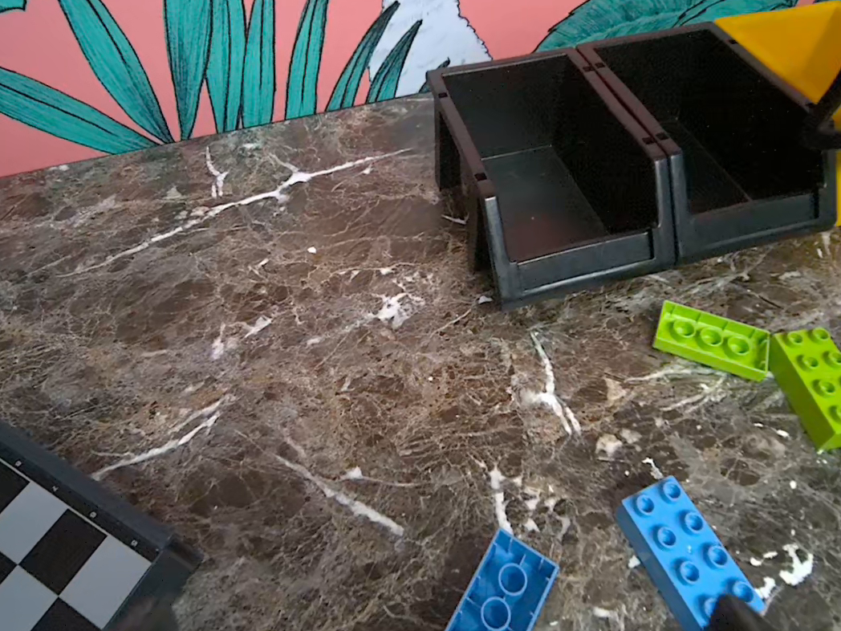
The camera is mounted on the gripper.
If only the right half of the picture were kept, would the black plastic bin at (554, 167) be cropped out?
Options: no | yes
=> no
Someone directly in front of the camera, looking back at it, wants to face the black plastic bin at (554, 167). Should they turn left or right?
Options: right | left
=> left
